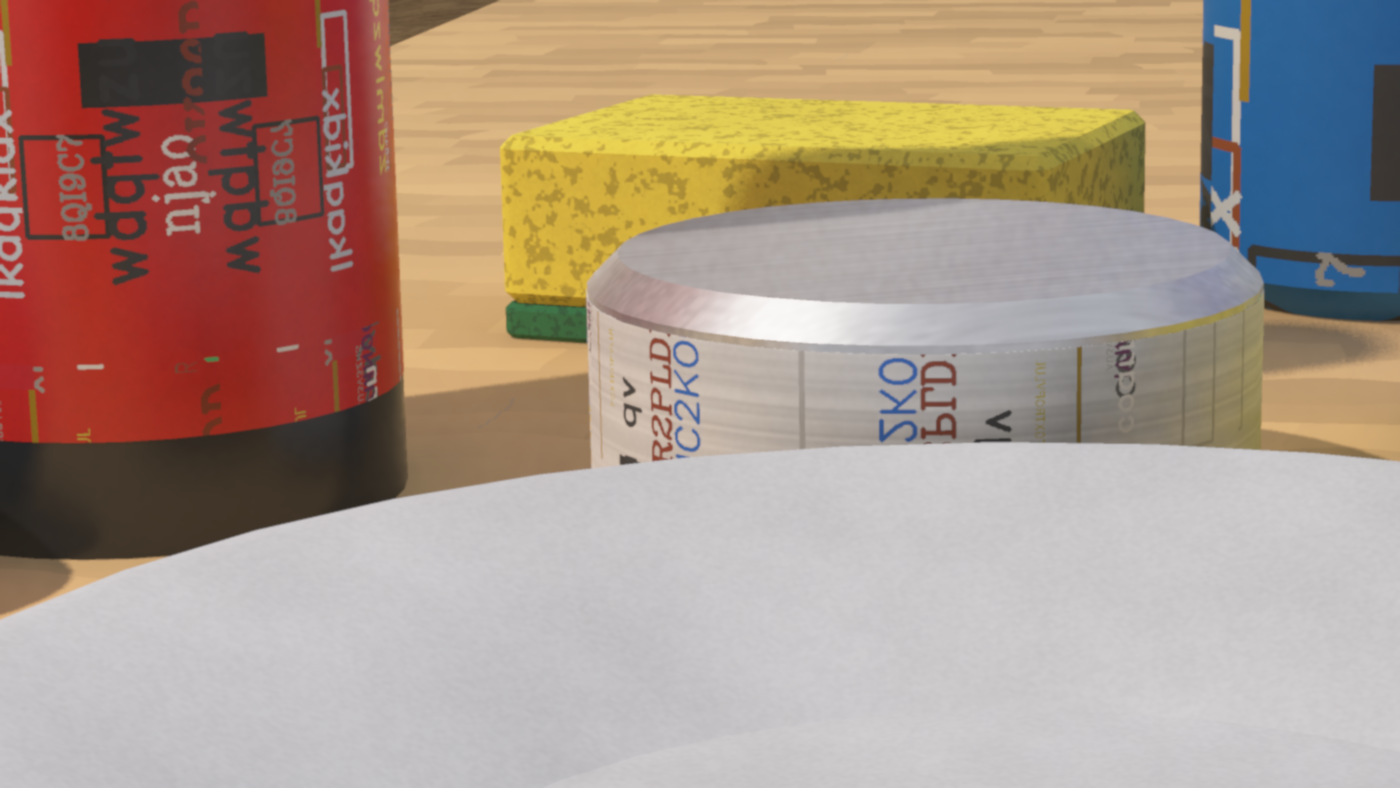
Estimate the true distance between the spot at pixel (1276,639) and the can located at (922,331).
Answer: 5.9 cm
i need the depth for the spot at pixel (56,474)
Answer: 36.6 cm
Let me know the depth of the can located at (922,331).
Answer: 33.4 cm
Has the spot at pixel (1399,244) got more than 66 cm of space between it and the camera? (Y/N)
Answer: N
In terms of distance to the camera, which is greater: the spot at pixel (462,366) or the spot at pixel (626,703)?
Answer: The spot at pixel (462,366)
